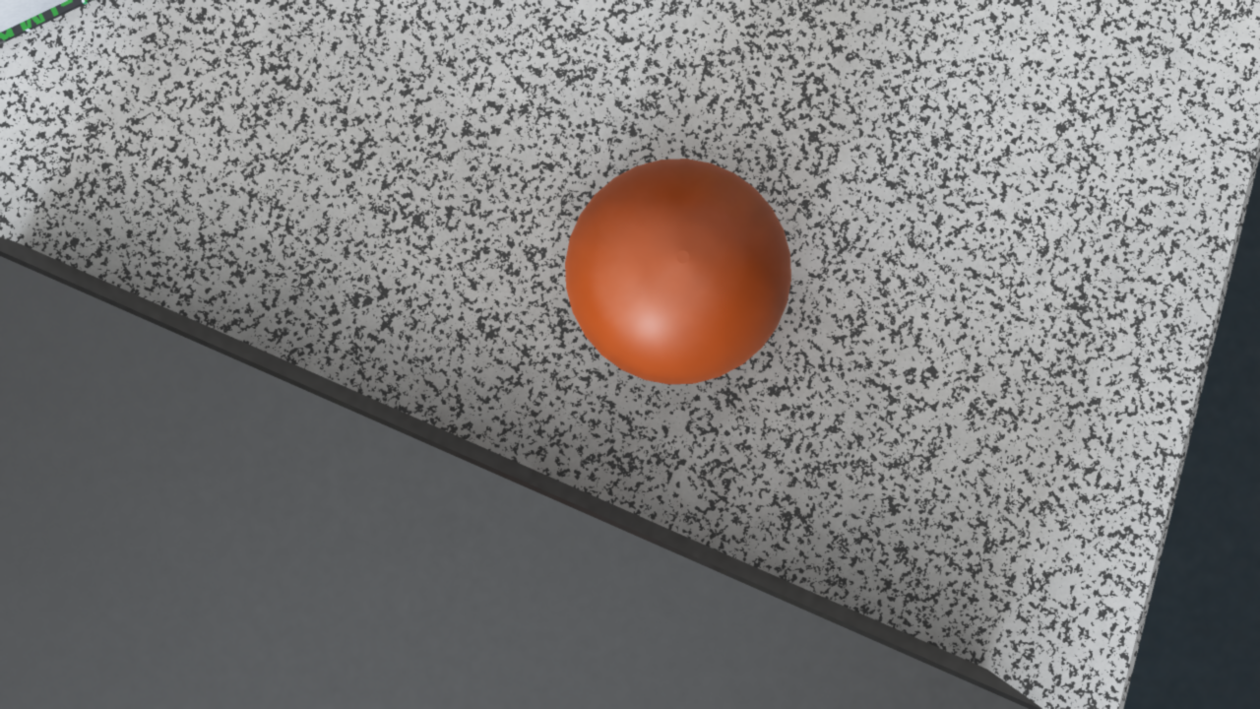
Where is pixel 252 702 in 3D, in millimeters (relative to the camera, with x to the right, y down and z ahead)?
(-70, 65, 214)

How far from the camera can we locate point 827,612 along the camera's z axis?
0.727 feet

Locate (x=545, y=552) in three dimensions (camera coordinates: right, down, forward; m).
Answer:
(-0.016, 0.037, 0.216)

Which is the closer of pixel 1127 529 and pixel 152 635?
pixel 152 635

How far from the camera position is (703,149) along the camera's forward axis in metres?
0.258

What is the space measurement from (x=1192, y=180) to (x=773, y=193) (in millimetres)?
94

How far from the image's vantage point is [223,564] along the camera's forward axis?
0.707 ft

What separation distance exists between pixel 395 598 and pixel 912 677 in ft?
0.320

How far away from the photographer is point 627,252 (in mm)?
213

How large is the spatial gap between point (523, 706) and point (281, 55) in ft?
0.499

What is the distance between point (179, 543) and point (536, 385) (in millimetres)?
80

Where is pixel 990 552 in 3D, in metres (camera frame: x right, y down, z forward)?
(0.079, 0.044, 0.253)

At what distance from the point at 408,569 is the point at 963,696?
4.18 inches

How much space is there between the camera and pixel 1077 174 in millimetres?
258

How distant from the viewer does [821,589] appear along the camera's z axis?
0.253 m

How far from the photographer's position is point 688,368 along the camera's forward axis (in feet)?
0.727

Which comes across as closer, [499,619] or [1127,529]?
[499,619]

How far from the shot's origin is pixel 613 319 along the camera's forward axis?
8.56 inches

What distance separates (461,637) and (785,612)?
61 millimetres

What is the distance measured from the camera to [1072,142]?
25.8 centimetres
